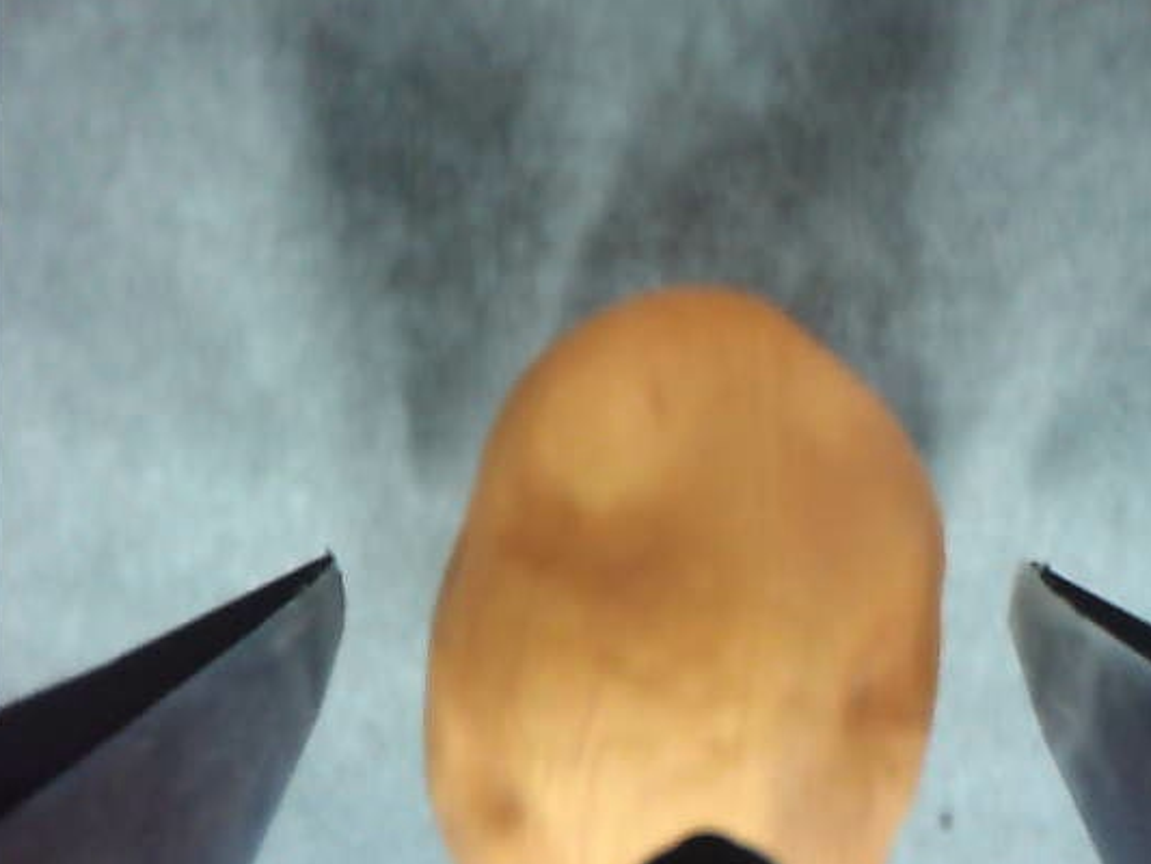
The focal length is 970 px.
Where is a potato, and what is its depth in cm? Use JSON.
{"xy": [685, 603], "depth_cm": 9.3}
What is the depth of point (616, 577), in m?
0.094
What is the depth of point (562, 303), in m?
0.137
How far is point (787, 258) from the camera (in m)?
0.134
